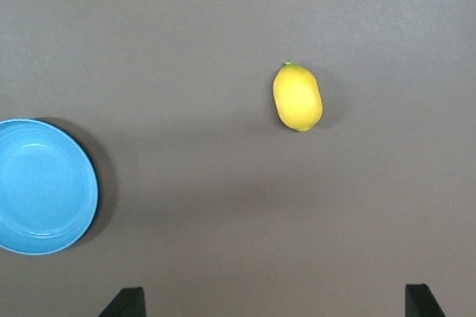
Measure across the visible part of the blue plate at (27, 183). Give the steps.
Actual size ≈ 19.5 cm
Edge pixels: (27, 120), (27, 253)
Size in pixels = 253 − 120 = 133 px
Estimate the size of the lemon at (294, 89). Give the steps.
Actual size ≈ 9.2 cm
Edge pixels: (287, 62), (306, 130)
Size in pixels = √((306 − 287)² + (130 − 62)²) = 71 px
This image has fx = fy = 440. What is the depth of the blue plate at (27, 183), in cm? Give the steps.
Depth = focal length × actual size / size in pixels = 440 × 19.5 / 133 = 64.5 cm
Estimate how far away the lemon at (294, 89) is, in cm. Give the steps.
Depth = focal length × actual size / size in pixels = 440 × 9.2 / 71 = 57.0 cm
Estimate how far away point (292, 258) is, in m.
0.649
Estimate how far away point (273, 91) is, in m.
0.574
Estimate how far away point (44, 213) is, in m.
0.635
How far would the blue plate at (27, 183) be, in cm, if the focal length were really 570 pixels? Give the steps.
Depth = focal length × actual size / size in pixels = 570 × 19.5 / 133 = 83.6 cm
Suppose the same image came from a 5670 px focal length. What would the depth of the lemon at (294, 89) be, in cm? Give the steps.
Depth = focal length × actual size / size in pixels = 5670 × 9.2 / 71 = 734.7 cm
